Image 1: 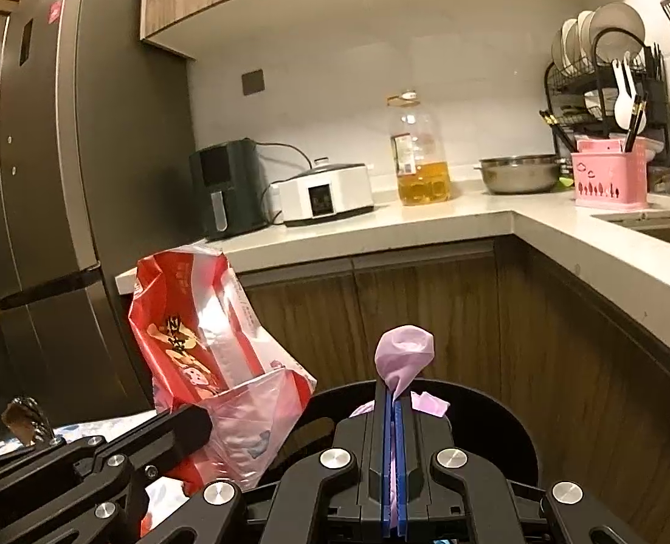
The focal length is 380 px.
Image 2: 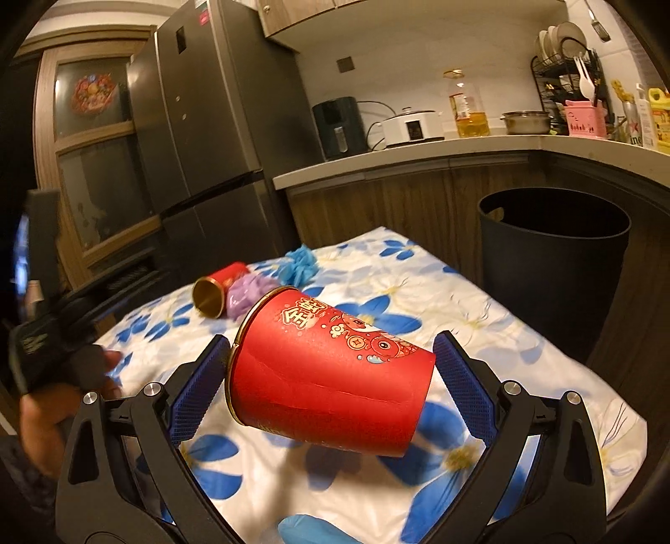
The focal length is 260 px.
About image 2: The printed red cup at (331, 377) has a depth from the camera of 9.4 cm.
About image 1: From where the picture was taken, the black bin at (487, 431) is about 26.1 cm away.
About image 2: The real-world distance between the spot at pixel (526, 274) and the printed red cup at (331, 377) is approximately 22.4 cm.
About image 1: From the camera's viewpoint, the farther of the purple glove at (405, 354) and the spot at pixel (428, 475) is the purple glove at (405, 354).
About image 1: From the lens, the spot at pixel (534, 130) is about 109.4 cm away.
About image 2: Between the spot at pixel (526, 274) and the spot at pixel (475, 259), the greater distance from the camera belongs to the spot at pixel (475, 259).
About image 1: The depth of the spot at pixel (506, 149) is 113.6 cm.
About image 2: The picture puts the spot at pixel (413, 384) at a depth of 9.1 cm.
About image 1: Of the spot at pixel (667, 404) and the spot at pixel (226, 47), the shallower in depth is the spot at pixel (667, 404).
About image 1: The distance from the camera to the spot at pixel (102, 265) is 84.3 cm.
